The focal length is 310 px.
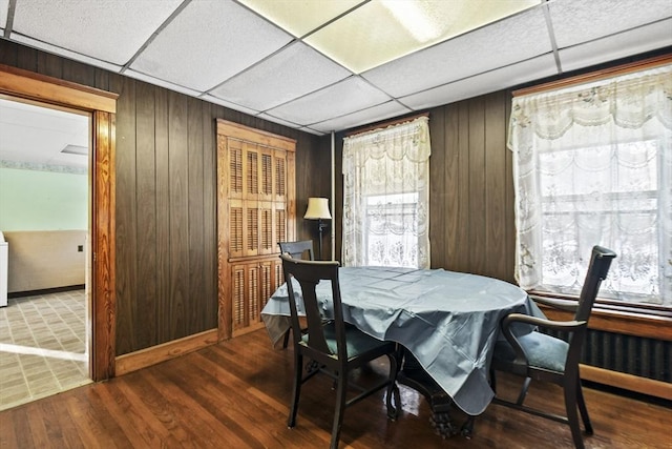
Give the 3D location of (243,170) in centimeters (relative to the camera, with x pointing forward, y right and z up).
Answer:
(346, -105, 61)

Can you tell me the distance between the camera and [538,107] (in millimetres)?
2654

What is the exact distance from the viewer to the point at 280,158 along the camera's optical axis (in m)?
3.89

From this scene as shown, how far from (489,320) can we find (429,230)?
1807mm

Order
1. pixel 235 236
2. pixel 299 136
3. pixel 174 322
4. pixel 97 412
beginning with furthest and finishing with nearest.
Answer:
pixel 299 136, pixel 235 236, pixel 174 322, pixel 97 412

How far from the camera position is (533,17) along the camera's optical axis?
1865 mm

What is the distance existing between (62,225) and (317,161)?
209 inches

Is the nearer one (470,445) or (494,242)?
(470,445)

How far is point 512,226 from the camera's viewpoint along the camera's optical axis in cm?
280

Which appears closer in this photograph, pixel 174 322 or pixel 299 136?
pixel 174 322

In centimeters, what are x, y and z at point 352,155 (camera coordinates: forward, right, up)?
(396, 21, 90)

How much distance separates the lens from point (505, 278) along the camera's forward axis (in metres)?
2.86

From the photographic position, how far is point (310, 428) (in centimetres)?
184

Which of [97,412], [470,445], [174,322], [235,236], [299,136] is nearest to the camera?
[470,445]

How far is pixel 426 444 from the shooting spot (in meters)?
1.70

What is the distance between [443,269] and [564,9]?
2.17m

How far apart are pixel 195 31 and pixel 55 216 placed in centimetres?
600

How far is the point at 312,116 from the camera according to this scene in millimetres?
3572

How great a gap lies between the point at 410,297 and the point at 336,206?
246 centimetres

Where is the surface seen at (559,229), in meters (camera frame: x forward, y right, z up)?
(2.57, 1.88, -0.04)

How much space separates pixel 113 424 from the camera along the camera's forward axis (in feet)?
6.20

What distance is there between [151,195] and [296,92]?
1.62 m

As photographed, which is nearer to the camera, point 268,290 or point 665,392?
point 665,392
